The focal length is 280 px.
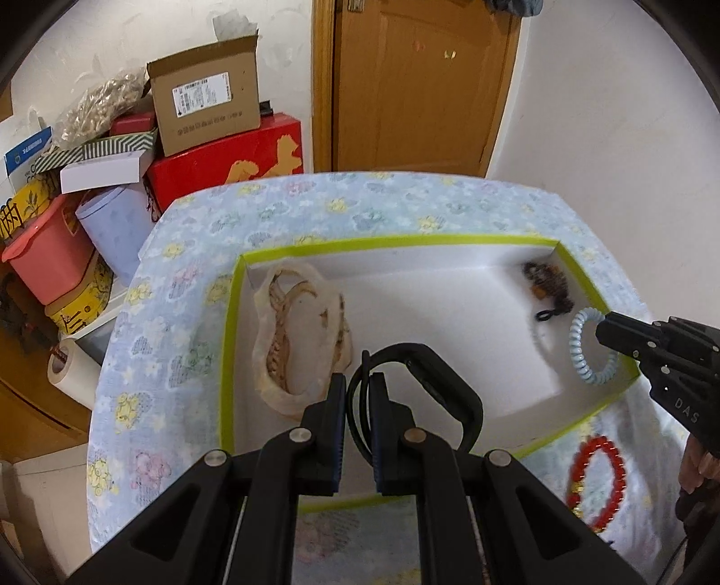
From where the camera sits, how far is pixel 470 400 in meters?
0.11

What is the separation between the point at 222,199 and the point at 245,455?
0.29 m

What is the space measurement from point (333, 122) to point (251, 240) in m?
0.73

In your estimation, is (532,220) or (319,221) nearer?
(319,221)

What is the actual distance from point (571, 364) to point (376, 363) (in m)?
0.16

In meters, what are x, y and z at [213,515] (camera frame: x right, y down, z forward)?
(-0.035, 0.051, 0.047)

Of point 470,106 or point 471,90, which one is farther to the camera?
point 470,106

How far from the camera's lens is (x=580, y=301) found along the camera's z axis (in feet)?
0.62

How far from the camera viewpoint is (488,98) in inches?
33.21

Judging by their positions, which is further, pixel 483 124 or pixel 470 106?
pixel 483 124

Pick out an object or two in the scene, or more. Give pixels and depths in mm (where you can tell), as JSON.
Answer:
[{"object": "floral-clothed worktop", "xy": [360, 203], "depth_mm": 271}, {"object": "green-rimmed box", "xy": [230, 342], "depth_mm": 132}, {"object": "bagged tan necklace", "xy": [297, 332]}, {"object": "red bead bracelet", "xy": [596, 482]}, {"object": "black wristband", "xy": [431, 386], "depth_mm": 120}]

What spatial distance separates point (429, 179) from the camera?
0.32 metres

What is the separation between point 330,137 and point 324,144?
31mm

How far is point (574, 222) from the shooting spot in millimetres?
304

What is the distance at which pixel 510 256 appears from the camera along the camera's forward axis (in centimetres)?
21.2

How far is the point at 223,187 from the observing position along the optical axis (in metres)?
0.29

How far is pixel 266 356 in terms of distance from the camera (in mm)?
127

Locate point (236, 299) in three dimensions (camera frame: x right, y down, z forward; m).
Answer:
(-0.070, -0.006, 0.150)
